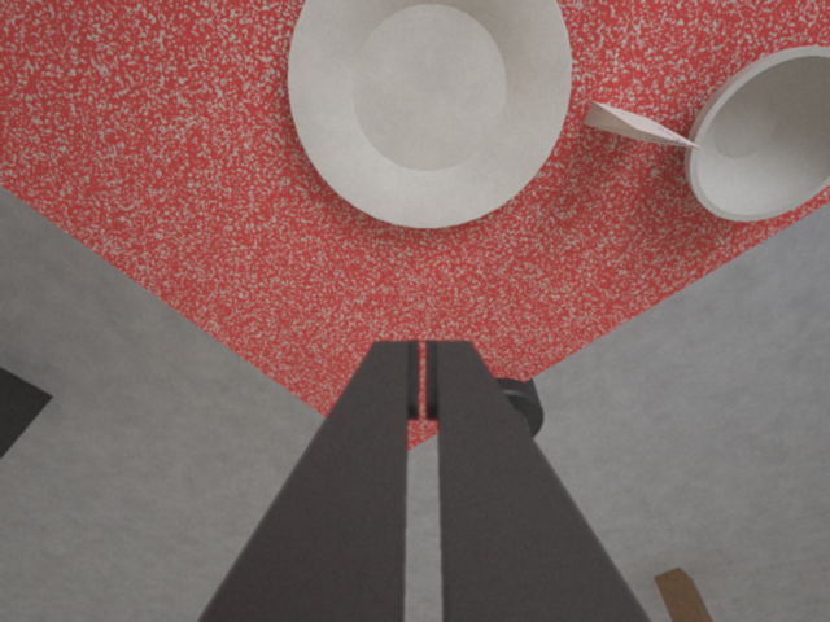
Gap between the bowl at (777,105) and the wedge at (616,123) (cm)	1.5
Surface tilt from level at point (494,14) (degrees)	24
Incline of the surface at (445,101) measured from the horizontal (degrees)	0
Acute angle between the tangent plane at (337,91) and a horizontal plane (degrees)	24
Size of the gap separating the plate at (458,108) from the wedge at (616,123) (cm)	2.0
